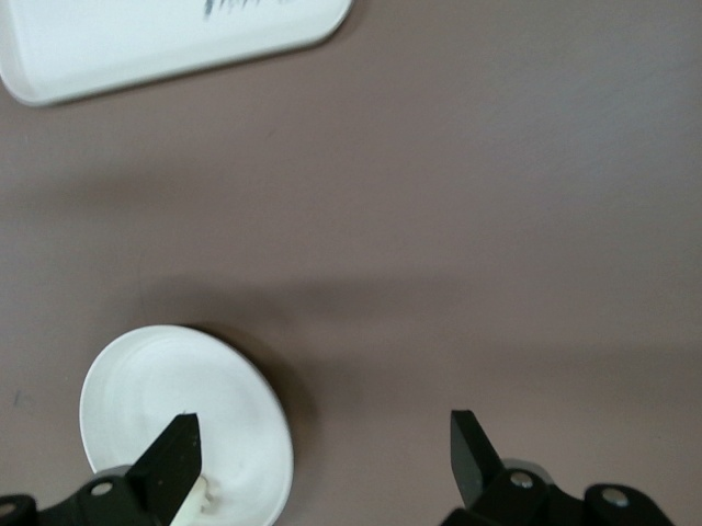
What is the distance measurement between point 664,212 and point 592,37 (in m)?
0.114

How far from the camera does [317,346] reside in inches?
12.85

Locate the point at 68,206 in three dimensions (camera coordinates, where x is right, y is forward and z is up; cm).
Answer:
(-24.8, 36.6, 5.1)

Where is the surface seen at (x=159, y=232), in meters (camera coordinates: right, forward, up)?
(-0.159, 0.347, 0.026)

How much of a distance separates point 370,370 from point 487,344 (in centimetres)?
8.8

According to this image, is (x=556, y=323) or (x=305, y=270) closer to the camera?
(x=556, y=323)

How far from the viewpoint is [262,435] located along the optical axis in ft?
1.100

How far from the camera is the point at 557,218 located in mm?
272

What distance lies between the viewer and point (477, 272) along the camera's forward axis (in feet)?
0.949

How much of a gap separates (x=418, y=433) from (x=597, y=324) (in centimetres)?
14.6

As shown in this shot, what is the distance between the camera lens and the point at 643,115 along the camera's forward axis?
0.829 feet

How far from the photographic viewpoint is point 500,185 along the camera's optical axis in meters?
0.278

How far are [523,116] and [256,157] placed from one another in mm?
188

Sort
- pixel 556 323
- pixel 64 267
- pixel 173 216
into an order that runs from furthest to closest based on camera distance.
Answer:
pixel 64 267
pixel 173 216
pixel 556 323

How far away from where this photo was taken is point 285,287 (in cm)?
32.6

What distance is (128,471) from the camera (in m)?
0.113

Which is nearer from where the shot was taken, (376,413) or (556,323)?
(556,323)

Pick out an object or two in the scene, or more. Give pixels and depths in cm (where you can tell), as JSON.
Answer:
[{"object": "plate", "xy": [174, 404], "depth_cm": 36.0}, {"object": "bun", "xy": [194, 502]}]
